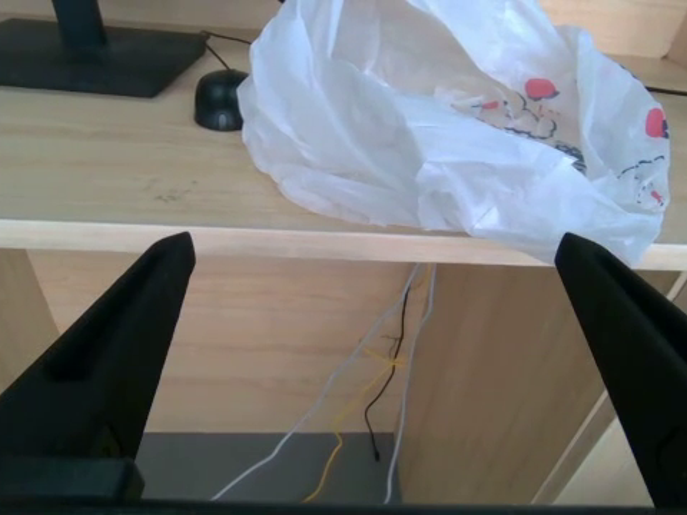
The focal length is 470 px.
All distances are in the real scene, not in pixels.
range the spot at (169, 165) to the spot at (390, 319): 66.3 cm
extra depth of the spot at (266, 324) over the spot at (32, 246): 67.7 cm
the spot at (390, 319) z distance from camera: 91.8 cm
